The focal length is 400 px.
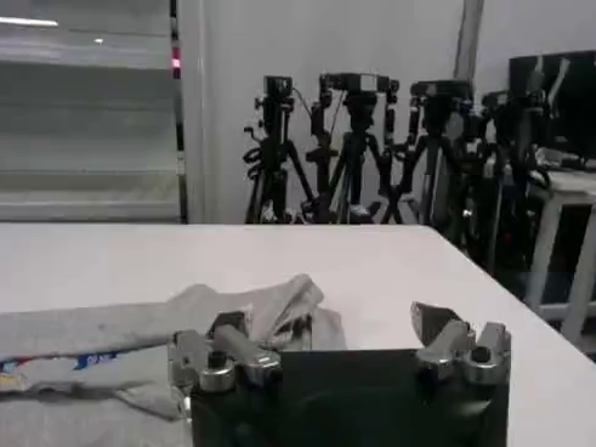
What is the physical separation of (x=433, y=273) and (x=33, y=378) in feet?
1.471

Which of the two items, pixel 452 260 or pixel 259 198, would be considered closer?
pixel 452 260

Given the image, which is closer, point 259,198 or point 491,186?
point 259,198

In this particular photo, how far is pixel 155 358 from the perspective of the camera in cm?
34.7

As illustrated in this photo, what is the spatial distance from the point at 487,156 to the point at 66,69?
1.401 meters

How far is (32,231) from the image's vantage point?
665 millimetres

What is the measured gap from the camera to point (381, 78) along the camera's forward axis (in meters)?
1.253

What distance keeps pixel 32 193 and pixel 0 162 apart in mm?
337

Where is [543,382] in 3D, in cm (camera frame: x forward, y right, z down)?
(32.6, 21.1, 13.6)

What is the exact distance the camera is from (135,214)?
1064 millimetres

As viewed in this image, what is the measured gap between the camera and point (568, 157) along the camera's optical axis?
1.633 m

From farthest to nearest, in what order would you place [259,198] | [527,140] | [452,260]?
1. [527,140]
2. [259,198]
3. [452,260]

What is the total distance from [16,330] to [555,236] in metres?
1.477

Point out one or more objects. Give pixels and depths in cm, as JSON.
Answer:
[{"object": "T-shirt", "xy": [114, 334], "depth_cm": 38.8}]

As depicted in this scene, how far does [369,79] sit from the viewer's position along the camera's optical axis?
48.38 inches

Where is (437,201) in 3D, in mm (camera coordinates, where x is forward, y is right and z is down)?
(1333, 474, -76)

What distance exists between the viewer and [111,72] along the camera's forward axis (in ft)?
4.302

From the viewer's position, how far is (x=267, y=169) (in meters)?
1.128
